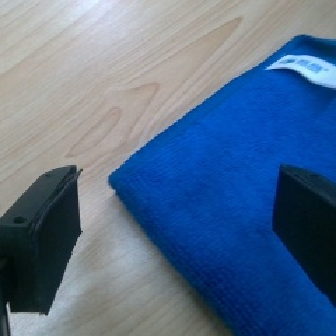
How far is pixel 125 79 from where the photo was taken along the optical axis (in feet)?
0.535

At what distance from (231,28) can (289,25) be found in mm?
35

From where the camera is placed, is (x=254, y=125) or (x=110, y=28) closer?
(x=254, y=125)

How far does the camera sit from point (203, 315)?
0.121 metres

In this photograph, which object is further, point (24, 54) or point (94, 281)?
point (24, 54)

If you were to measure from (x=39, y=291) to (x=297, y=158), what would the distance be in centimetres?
11.0

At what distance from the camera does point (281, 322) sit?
0.102 meters

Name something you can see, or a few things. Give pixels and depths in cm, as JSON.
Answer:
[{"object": "cloth", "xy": [269, 174], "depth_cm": 12.3}]

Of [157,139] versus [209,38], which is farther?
[209,38]

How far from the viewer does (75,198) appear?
93 mm

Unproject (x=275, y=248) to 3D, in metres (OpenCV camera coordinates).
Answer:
(0.034, 0.026, 0.101)

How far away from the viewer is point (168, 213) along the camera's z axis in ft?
0.395

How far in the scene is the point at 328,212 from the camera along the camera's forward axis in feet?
0.249

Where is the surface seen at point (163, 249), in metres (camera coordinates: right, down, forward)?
(-0.002, 0.032, 0.119)

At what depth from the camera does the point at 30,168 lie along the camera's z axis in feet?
0.455

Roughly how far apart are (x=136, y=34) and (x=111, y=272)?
0.132m

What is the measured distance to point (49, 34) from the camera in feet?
0.564

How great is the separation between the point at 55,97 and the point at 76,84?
0.043ft
